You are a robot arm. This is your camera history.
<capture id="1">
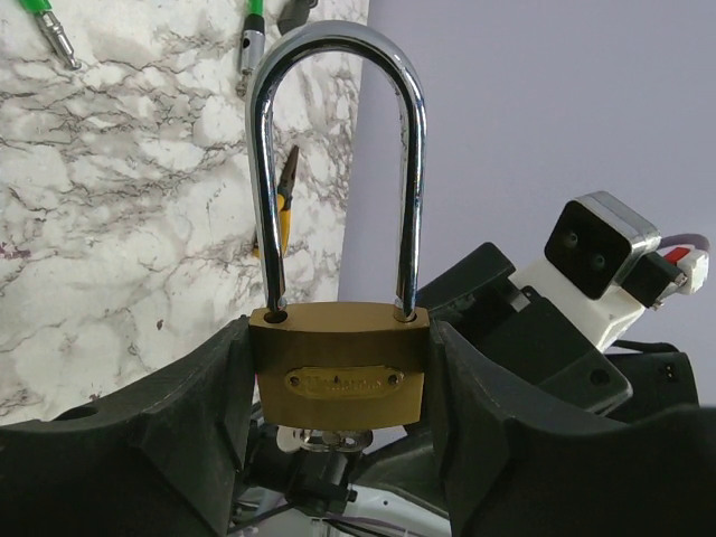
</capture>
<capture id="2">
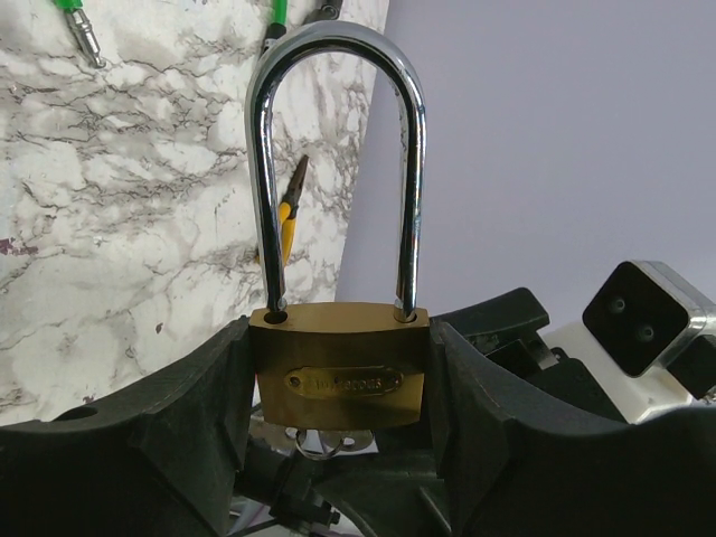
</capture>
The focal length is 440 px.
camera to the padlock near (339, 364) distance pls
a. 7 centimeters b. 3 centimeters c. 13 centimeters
c. 13 centimeters
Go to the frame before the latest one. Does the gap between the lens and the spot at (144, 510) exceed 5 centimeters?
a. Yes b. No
a. Yes
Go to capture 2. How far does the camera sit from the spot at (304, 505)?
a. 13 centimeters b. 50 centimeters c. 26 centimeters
b. 50 centimeters
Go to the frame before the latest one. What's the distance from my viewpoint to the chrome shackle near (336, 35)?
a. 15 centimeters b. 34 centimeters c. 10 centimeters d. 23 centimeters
c. 10 centimeters
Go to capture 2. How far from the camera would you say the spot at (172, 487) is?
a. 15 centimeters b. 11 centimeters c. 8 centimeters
c. 8 centimeters
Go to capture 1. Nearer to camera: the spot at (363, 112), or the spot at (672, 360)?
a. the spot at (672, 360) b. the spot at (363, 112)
a. the spot at (672, 360)
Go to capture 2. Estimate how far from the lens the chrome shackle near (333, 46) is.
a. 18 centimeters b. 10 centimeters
b. 10 centimeters
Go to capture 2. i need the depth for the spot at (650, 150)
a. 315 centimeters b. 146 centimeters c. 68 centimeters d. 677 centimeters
c. 68 centimeters
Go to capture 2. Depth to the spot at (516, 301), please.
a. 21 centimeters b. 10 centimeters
a. 21 centimeters
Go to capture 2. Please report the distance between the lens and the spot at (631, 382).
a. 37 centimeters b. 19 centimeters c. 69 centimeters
b. 19 centimeters
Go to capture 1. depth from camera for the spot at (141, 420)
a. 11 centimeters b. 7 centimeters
b. 7 centimeters
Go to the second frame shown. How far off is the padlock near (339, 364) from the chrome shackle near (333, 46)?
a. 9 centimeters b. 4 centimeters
a. 9 centimeters
